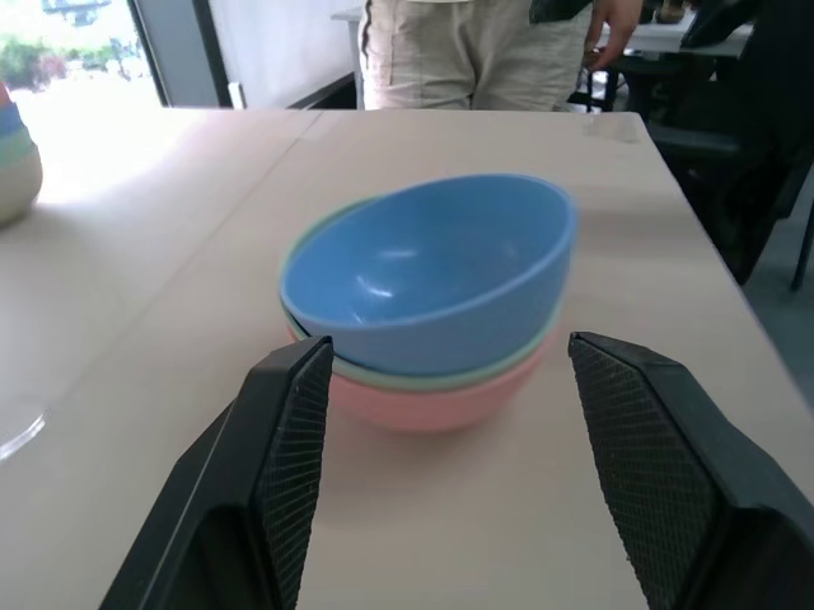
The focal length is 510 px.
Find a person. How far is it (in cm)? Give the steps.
Position in the image: (478, 51)
Opposite edges: (360, 55), (617, 55)
Apparent size = 617 - 360 = 257 px
Actual size ≈ 43.3 cm
Depth = focal length × actual size / apparent size = 510 × 43.3 / 257 = 85.9 cm
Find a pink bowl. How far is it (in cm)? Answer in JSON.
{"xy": [425, 407], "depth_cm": 19.4}
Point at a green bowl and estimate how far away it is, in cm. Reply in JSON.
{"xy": [439, 383], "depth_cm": 18.6}
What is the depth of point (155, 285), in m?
0.359
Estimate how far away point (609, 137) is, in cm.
52.7
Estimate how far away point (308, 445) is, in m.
0.079
